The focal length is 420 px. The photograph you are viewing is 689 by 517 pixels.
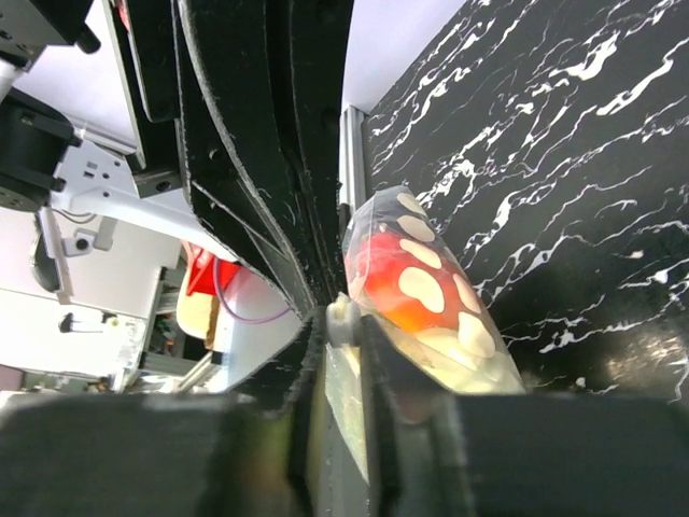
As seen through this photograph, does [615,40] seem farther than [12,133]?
No

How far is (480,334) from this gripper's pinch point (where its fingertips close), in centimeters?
11.1

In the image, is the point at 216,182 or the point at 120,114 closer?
the point at 216,182

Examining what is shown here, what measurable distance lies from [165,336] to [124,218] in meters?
2.867

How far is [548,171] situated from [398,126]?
0.271 m

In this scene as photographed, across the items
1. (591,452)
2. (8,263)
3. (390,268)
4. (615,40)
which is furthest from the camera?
(8,263)

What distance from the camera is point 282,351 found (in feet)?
0.335

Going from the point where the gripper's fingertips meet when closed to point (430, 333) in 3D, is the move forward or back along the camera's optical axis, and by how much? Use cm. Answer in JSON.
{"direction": "forward", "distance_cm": 6.9}

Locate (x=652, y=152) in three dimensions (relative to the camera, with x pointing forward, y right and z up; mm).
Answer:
(280, 204, 74)

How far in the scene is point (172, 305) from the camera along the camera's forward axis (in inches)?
101.98

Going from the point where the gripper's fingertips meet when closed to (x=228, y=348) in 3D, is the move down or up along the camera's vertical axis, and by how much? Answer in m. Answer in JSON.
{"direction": "down", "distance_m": 0.164}

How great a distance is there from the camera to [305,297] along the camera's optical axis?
0.509 ft

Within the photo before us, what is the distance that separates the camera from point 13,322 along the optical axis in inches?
102.05

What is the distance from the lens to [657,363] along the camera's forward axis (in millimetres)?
244

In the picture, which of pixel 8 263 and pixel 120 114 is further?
pixel 8 263

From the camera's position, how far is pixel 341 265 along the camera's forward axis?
15.4cm

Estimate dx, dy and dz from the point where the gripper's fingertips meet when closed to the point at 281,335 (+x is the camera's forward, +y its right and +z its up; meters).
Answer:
(0.546, -0.109, -0.100)

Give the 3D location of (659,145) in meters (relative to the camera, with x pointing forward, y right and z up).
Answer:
(0.278, 0.207, 0.078)

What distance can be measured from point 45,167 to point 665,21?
51.6cm

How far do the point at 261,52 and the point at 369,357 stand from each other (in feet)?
0.285

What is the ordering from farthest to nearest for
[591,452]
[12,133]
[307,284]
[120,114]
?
[120,114]
[12,133]
[307,284]
[591,452]

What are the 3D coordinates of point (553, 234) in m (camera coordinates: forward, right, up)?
(0.326, 0.160, 0.022)

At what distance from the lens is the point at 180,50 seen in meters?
0.114

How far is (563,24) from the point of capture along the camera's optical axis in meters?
0.379

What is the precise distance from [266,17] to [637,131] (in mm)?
290

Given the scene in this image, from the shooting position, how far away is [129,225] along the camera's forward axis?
2.341 meters

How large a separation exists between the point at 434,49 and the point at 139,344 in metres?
2.191
